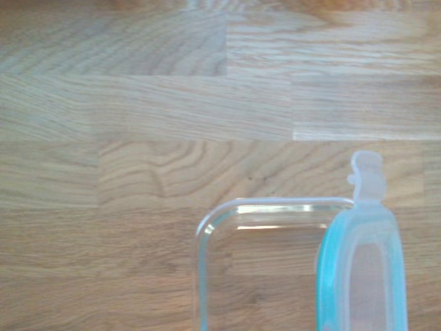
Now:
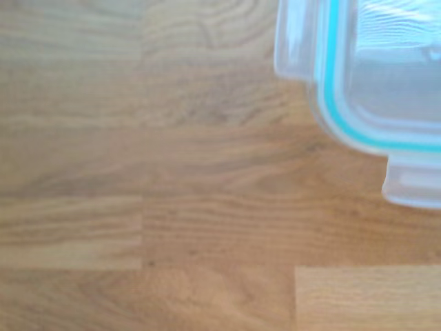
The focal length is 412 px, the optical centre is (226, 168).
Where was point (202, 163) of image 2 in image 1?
[152, 311]
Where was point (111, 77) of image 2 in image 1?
[69, 227]
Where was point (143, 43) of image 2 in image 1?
[99, 194]
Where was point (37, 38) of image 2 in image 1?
[0, 190]
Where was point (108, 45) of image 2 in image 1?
[66, 197]
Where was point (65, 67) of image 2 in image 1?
[26, 218]
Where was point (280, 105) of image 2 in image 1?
[226, 253]
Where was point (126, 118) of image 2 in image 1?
[82, 267]
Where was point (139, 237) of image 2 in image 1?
out of view
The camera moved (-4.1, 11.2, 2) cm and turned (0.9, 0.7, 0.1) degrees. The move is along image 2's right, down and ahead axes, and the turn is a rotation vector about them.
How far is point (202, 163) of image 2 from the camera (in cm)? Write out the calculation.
Match in image 1: (152, 311)
Lens distortion: small
Corrected for the turn = (152, 311) rotated by (-0.9, -0.7, -0.1) degrees = (147, 319)
Shift in y = 319 - 163 = 156 px
Pixels from centre = 319 - 168 = 151 px
Depth = (focal length × move down - pixels from centre × move ahead) / shift = (412 × 11.2 - 151 × 2) / 156 = (4614.4 - 302) / 156 = 4312.4 / 156 = 27.6 cm
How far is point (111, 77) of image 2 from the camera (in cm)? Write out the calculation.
Match in image 1: (69, 227)
Lens distortion: small
Corrected for the turn = (69, 227) rotated by (-0.9, -0.7, -0.1) degrees = (63, 234)
Shift in y = 234 - 77 = 157 px
Pixels from centre = 234 - 168 = 66 px
Depth = (focal length × move down - pixels from centre × move ahead) / shift = (412 × 11.2 - 66 × 2) / 157 = (4614.4 - 132) / 157 = 4482.4 / 157 = 28.6 cm
